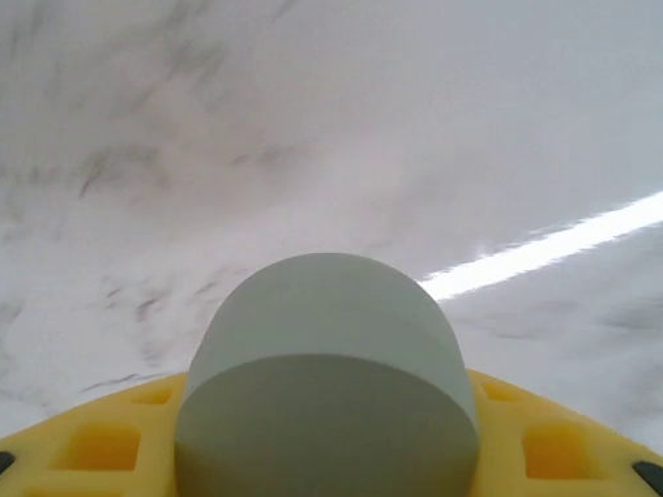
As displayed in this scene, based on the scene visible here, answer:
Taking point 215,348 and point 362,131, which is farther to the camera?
point 362,131

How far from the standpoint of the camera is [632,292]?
16.1cm

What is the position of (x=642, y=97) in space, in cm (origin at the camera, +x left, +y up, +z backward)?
(-8.3, 4.0, -13.7)

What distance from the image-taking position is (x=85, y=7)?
4.74 inches

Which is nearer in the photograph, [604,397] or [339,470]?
[339,470]

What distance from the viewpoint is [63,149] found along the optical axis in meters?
0.133

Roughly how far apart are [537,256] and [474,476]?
0.343 feet

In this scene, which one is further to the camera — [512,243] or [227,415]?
[512,243]

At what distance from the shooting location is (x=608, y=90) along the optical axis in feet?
0.446

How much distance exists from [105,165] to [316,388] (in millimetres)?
104

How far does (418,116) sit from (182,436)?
4.02 inches

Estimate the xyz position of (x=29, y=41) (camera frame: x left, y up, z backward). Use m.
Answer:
(0.075, 0.051, -0.123)

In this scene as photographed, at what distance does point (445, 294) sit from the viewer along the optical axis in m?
0.158

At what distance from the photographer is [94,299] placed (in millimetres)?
151

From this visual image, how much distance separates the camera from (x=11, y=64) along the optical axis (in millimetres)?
124

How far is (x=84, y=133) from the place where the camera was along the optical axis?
0.434ft

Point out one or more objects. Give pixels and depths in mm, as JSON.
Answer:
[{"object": "pale mint case", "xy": [325, 419], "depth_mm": 61}]

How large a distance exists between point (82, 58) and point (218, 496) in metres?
0.111
